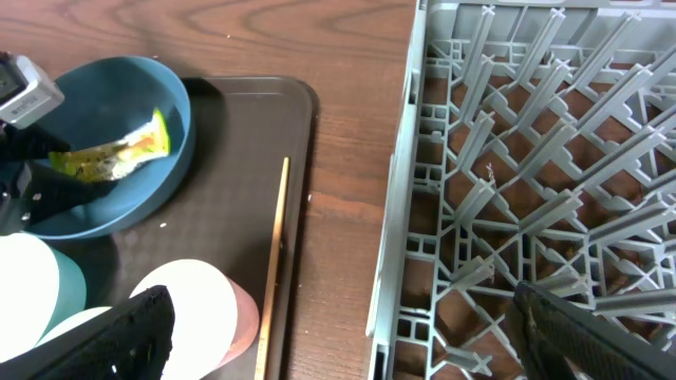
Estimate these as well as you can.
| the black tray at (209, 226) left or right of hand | Left. |
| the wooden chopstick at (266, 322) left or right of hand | Left. |
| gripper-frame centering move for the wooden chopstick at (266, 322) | Left: 2.3 inches, then down: 5.9 inches. |
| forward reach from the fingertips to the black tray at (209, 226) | 8.6 inches. |
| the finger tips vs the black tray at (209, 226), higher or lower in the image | Lower. |
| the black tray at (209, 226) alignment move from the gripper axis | Left: 4.9 inches, then down: 4.0 inches. |
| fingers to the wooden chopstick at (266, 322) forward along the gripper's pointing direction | 5.6 inches. |
